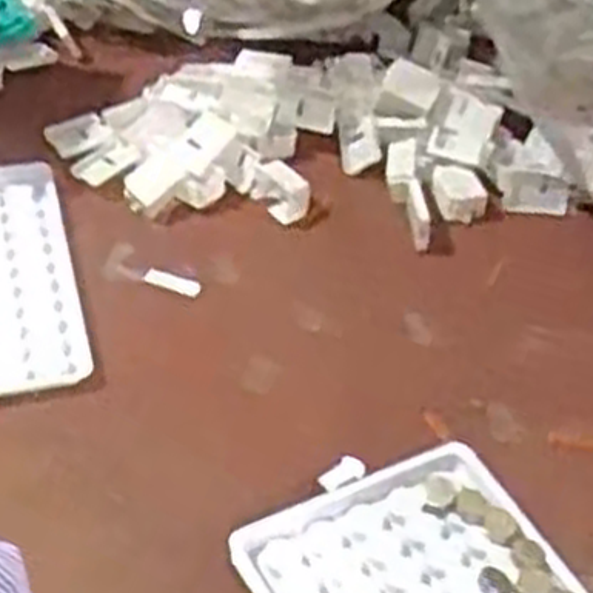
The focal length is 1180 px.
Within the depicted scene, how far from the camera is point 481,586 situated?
0.387 meters

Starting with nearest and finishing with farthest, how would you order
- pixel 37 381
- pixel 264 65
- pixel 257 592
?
pixel 257 592 < pixel 37 381 < pixel 264 65

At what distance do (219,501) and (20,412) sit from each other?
8.4 centimetres

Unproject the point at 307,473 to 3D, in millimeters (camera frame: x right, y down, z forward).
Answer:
(4, 63, 425)

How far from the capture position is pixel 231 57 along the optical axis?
0.580m

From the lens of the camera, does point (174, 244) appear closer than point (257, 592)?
No

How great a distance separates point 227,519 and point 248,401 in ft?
0.192

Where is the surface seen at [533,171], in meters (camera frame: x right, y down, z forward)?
(0.104, -0.055, 0.534)

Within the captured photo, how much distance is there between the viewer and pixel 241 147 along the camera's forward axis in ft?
1.756

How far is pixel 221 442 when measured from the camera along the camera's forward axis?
0.431 meters

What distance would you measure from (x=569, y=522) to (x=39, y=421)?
19.2 centimetres

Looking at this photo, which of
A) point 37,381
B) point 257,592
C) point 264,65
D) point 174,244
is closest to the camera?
point 257,592

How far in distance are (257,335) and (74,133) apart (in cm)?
14.7

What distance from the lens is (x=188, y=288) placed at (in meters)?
0.491

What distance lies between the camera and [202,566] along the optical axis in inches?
15.39

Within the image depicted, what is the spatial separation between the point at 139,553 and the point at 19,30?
315mm

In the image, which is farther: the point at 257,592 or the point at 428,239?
the point at 428,239

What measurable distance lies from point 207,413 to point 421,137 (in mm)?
174

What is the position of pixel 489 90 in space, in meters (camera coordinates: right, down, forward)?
(0.086, -0.093, 0.545)

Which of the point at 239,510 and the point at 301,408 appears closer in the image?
the point at 239,510

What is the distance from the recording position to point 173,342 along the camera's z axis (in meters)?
0.470

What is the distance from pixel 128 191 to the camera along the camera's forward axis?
51.7 centimetres

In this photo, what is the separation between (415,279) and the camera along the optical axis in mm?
501
